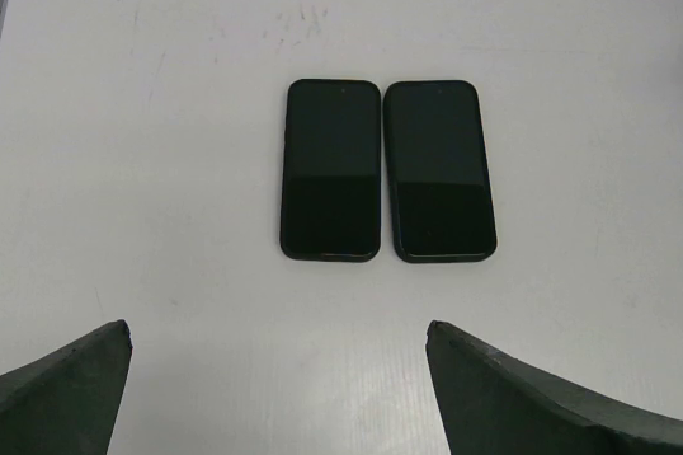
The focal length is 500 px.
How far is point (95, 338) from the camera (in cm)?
12.6
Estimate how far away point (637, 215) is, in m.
0.384
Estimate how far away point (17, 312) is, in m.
0.373
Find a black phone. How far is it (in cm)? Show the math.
Pixel: (333, 149)
Edges: (283, 170), (380, 170)
Size in the image = 380 - 283 = 97 px
Physical size ~ 7.5 cm
Depth = focal length * physical size / size in the image = 500 * 7.5 / 97 = 38.7 cm
